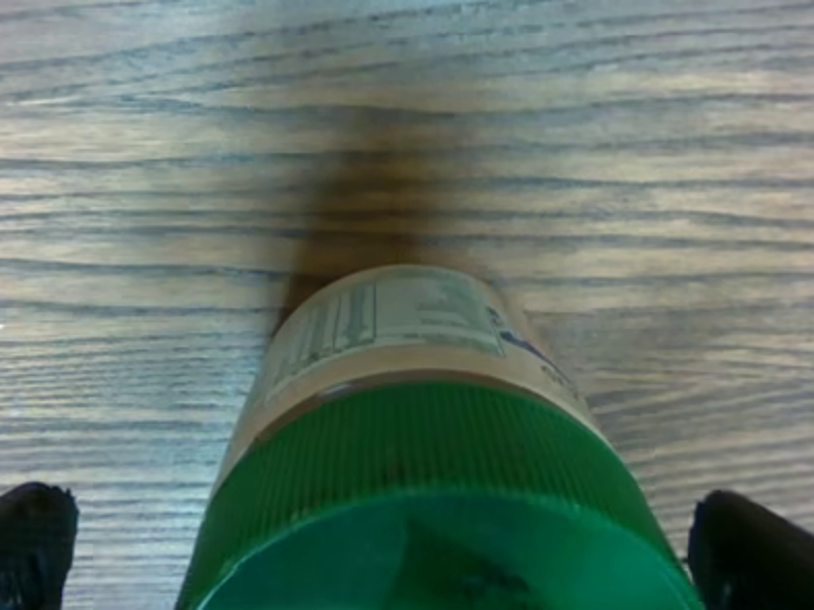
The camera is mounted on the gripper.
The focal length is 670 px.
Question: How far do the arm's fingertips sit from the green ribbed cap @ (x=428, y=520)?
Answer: Around 31 millimeters to the green ribbed cap @ (x=428, y=520).

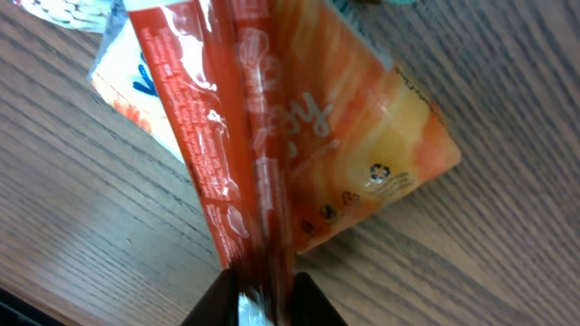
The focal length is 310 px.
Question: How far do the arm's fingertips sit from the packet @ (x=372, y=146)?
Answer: Around 53 millimeters to the packet @ (x=372, y=146).

